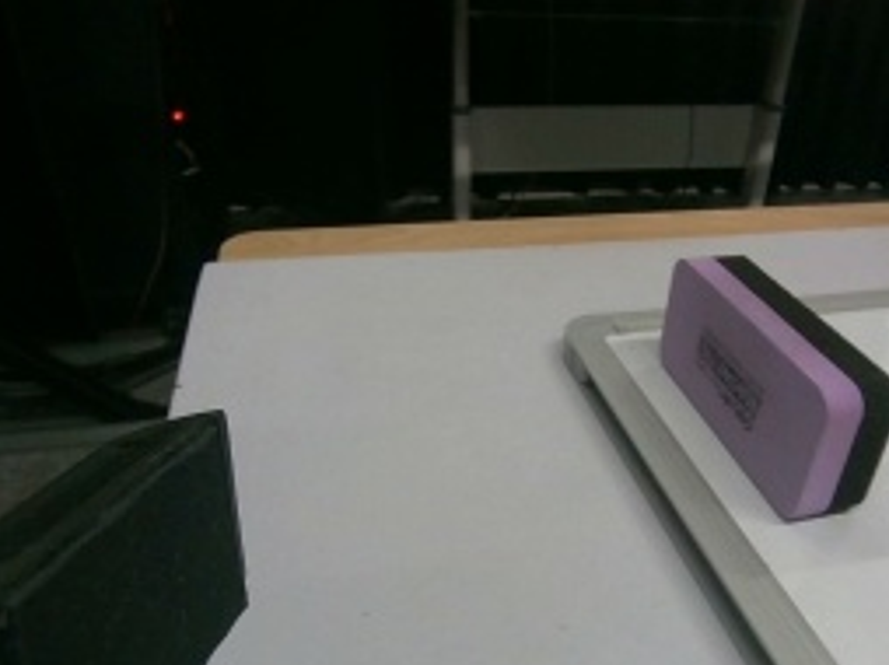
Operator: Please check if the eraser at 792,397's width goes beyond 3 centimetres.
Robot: yes
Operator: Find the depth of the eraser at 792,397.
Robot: 23.8 centimetres
